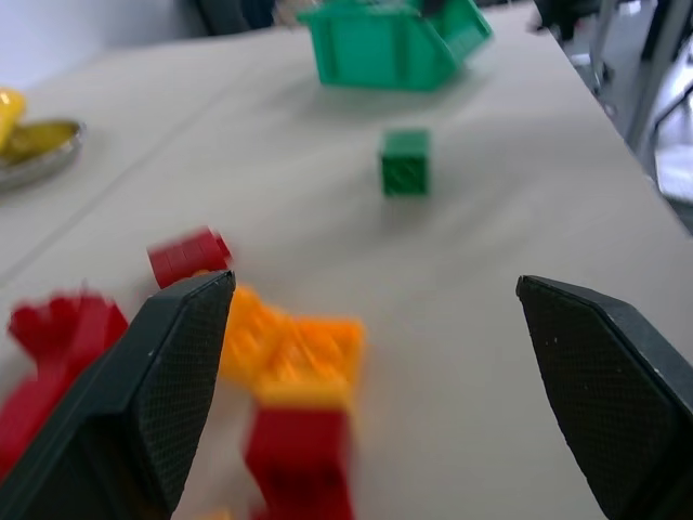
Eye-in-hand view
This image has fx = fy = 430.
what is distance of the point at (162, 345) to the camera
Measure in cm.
Maybe 6.5 cm.
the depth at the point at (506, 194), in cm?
Approximately 28.0 cm.
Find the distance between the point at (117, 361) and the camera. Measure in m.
Maybe 0.063 m.
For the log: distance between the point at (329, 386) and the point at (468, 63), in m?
Somewhere around 0.473 m.
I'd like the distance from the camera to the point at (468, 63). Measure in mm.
It's 507 mm away.
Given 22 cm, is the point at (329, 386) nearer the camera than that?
Yep
